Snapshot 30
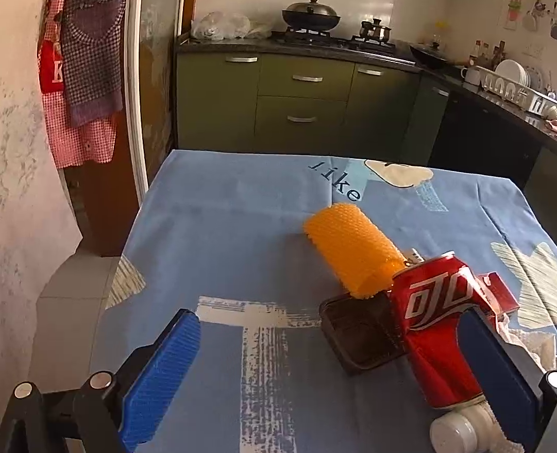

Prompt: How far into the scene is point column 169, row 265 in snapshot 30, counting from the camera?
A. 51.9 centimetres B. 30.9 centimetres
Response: B. 30.9 centimetres

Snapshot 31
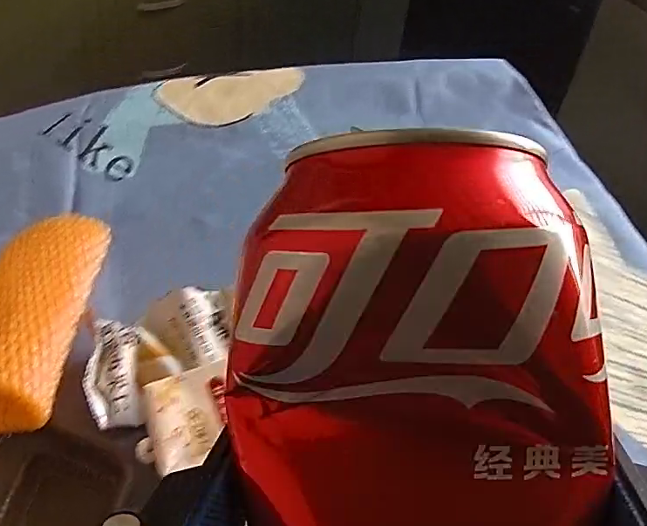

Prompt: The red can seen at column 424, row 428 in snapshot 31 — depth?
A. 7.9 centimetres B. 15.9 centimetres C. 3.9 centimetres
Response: A. 7.9 centimetres

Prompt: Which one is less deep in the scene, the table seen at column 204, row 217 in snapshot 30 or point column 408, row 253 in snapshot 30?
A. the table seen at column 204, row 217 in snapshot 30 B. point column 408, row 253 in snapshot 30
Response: B. point column 408, row 253 in snapshot 30

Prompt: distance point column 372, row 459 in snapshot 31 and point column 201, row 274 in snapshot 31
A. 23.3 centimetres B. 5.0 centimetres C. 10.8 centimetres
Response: A. 23.3 centimetres

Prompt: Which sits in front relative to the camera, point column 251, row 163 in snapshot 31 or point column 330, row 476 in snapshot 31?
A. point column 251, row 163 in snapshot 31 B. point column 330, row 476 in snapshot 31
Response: B. point column 330, row 476 in snapshot 31

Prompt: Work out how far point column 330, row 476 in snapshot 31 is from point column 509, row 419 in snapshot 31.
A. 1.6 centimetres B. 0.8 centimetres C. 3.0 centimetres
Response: C. 3.0 centimetres

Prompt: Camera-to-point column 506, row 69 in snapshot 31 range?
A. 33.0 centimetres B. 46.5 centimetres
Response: B. 46.5 centimetres

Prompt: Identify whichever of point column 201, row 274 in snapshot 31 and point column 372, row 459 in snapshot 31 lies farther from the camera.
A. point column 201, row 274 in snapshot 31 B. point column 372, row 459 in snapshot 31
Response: A. point column 201, row 274 in snapshot 31

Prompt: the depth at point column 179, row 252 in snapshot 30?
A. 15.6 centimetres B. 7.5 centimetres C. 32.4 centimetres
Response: C. 32.4 centimetres

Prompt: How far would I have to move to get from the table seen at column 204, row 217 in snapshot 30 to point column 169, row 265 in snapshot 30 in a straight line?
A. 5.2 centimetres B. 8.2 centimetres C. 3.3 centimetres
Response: B. 8.2 centimetres

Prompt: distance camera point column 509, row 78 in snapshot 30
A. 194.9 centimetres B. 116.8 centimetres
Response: B. 116.8 centimetres

